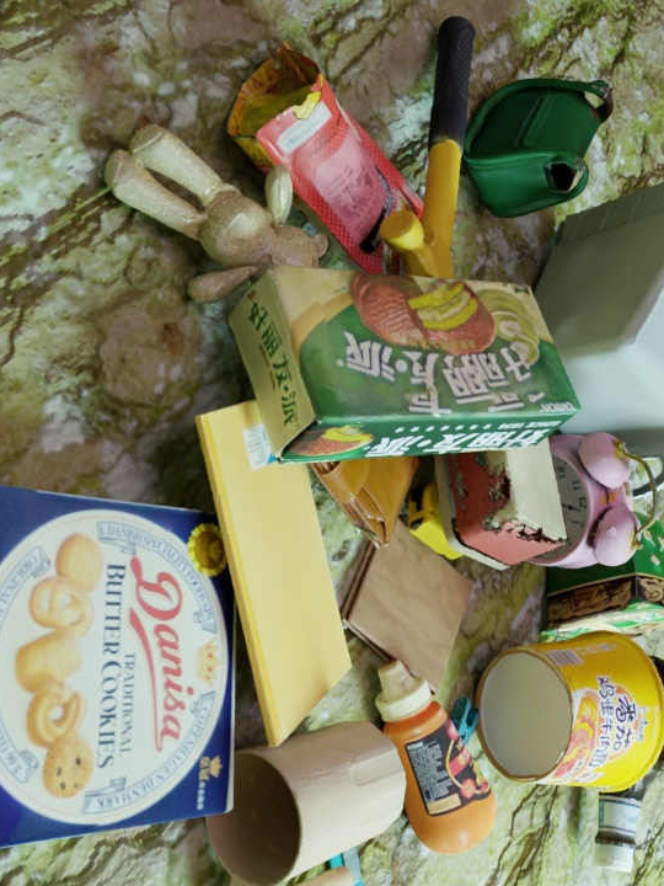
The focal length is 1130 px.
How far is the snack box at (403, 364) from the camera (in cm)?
78.9
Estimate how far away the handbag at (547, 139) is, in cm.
100.6
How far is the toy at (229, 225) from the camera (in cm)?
73.2
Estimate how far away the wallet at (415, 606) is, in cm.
87.5
